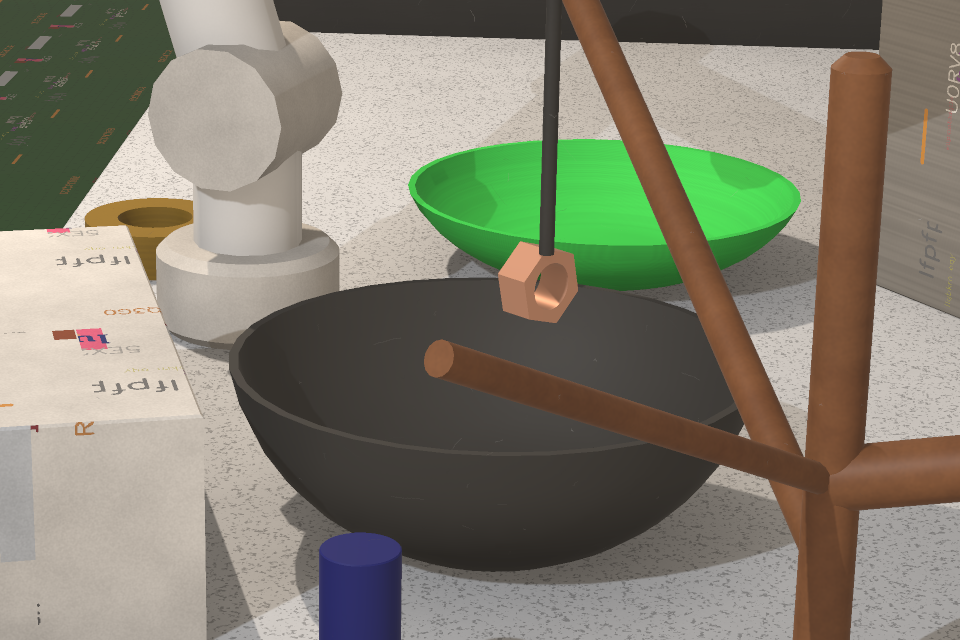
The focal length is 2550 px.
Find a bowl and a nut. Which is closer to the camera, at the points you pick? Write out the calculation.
Bowl: pixel (477, 495), depth ~ 74.4 cm
Nut: pixel (549, 288), depth ~ 57.5 cm
Comparison: 57.5 < 74.4
Closer to the camera: nut
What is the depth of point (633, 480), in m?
0.753
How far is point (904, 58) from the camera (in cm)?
105.1
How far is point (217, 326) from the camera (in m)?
0.986
